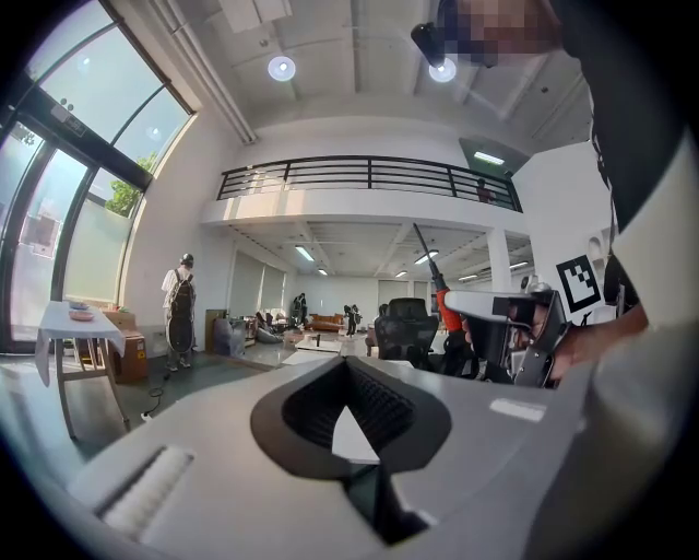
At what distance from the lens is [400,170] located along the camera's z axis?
2621 mm

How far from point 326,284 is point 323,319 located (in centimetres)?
148.4

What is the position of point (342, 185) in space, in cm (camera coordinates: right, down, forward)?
(-8.0, -159.0, 262.9)

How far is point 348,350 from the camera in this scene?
4436 mm

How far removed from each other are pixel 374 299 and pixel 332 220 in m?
4.463

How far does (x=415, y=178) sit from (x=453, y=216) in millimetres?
993

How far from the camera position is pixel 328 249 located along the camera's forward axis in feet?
15.456

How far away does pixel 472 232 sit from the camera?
2.902 m

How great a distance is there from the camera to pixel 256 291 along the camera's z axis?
15.878 ft

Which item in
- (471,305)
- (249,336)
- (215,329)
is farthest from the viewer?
(249,336)

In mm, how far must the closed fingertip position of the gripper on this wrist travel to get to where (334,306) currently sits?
6393

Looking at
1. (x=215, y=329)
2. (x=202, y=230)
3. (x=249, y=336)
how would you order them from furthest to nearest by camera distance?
(x=249, y=336), (x=215, y=329), (x=202, y=230)

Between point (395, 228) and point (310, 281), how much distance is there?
4.484 meters

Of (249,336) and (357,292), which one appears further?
(357,292)

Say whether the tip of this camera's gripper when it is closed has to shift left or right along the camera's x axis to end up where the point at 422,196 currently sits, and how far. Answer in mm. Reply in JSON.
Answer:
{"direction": "right", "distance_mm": 1159}

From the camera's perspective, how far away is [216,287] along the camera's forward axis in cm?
307.5

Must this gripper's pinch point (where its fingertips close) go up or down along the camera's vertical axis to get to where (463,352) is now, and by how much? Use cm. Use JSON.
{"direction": "down", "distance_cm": 62.9}

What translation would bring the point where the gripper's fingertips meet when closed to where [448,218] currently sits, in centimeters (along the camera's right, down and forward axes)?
(155.9, -96.8, 212.4)

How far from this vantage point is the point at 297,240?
3930 mm

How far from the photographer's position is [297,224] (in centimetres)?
286.3

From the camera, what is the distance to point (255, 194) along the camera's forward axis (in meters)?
2.430

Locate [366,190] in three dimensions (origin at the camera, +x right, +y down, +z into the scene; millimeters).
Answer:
(294, -1315, 2325)

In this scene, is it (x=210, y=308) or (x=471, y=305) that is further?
(x=210, y=308)

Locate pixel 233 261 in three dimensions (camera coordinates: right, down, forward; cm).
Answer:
(-277.4, -37.3, 354.1)

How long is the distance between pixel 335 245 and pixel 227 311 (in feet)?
10.427

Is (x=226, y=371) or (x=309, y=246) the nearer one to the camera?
(x=226, y=371)

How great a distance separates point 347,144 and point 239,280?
4204 millimetres
